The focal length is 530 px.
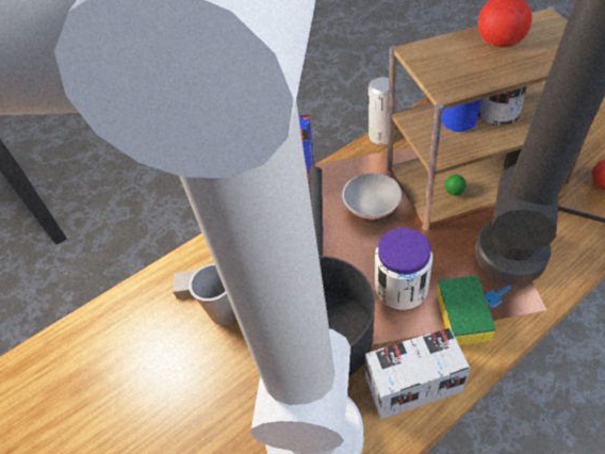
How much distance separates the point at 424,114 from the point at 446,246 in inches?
9.36

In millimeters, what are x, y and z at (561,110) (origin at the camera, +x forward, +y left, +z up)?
(611, -309, 139)

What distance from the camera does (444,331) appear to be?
727 millimetres

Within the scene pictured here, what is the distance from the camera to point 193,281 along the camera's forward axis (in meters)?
0.821

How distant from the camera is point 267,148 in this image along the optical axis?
9.84 inches

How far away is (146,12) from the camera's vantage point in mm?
204

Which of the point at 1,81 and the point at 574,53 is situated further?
the point at 574,53

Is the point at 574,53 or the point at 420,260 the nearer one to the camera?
the point at 574,53

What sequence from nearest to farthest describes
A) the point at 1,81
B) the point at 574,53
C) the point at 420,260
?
1. the point at 1,81
2. the point at 574,53
3. the point at 420,260

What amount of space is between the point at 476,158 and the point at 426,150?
0.082 metres

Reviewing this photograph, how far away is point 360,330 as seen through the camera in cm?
82.7

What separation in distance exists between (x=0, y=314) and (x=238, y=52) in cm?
182.7

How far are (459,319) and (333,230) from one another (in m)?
0.287

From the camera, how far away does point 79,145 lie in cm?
225.5

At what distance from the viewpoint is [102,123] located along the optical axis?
0.822 feet

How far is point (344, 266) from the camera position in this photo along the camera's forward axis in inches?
31.91

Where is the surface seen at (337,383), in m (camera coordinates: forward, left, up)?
(0.572, -0.038, -0.168)

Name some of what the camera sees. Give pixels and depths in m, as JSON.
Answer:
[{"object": "pencil", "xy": [591, 216], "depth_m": 0.913}, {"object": "sponge", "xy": [465, 309], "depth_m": 0.792}, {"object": "ball", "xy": [455, 184], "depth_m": 0.947}, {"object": "box", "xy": [415, 372], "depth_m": 0.695}]
